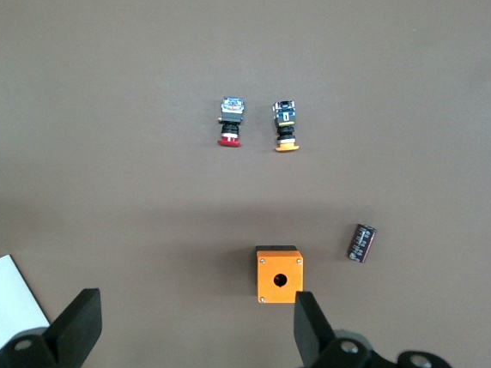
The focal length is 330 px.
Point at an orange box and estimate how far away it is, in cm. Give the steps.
Pixel: (281, 263)
Endpoints: (257, 274), (302, 274)
Size in the image = 302 - 257 = 45 px
Physical size ≈ 7.3 cm
Depth = focal length * physical size / size in the image = 330 * 7.3 / 45 = 53.5 cm
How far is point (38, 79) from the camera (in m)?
0.576
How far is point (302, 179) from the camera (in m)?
0.579
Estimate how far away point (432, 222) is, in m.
0.579
